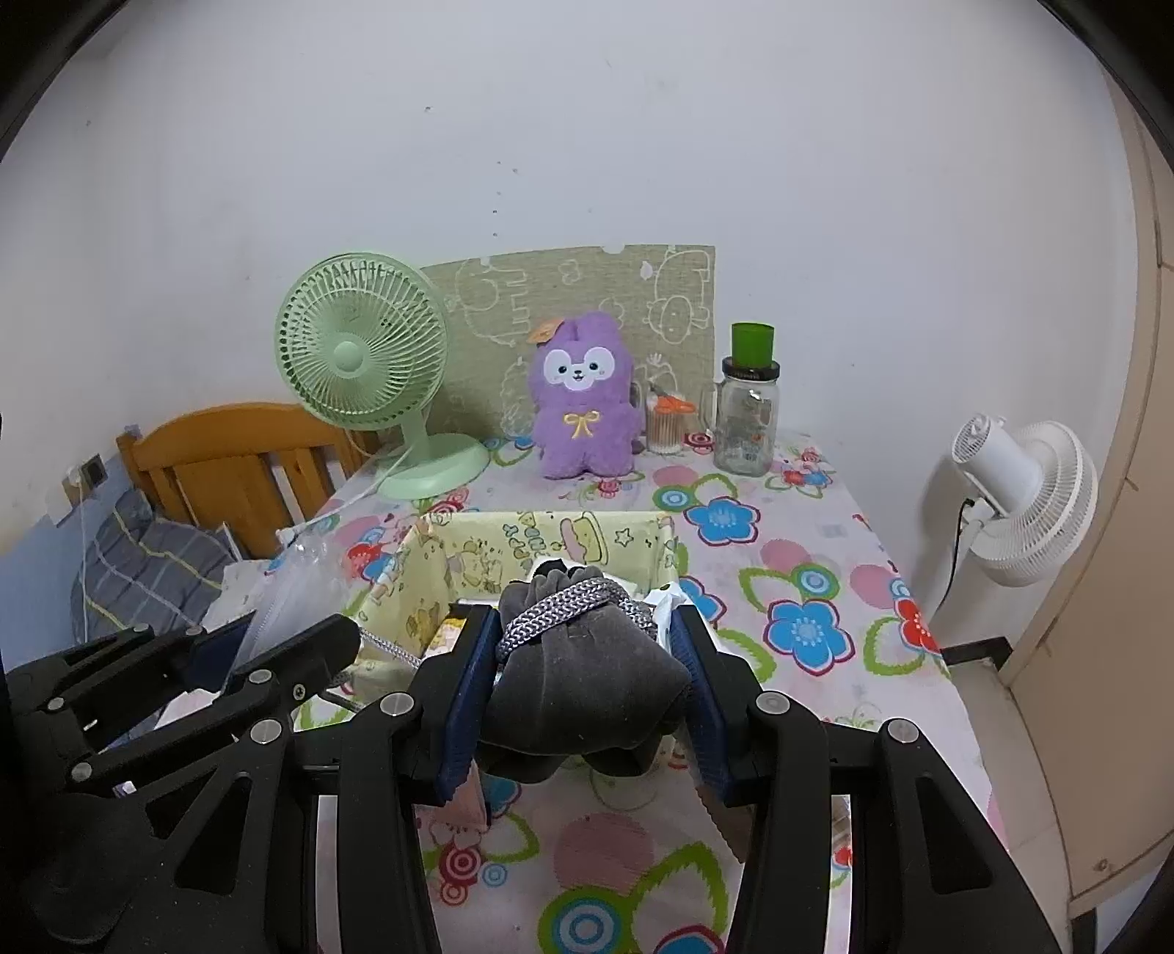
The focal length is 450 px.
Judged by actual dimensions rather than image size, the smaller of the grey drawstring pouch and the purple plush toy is the grey drawstring pouch.
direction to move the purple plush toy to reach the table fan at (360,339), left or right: left
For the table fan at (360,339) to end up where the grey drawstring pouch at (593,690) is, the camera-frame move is 23.5 centimeters to the right, 21.1 centimeters down and 31.8 centimeters back.
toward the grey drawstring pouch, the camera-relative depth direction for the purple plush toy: closer
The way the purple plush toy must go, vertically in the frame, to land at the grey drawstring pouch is down.
